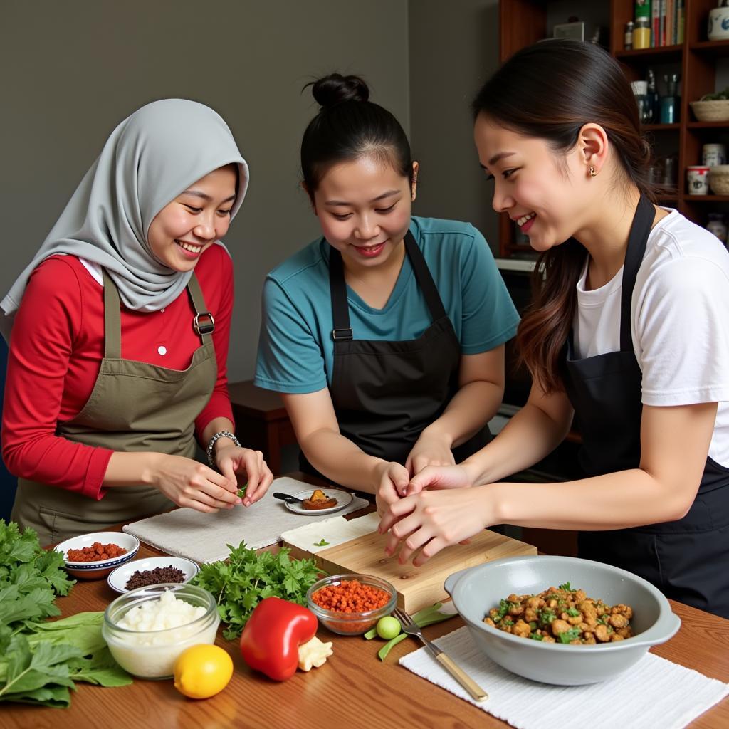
Of the white plate at (149,564) and the metal fork, the camera is closer to the metal fork.
The longest side of the white plate at (149,564) is approximately 0.13 metres.
The leafy green vegetable at (254,582) measures 0.18 metres across.
Between the glass bowl of red spice at (351,602) and the white cloth napkin at (226,526), the lens is nearest to the glass bowl of red spice.
Relative to the camera, the leafy green vegetable at (254,582) sits at a depth of 1.80 metres.
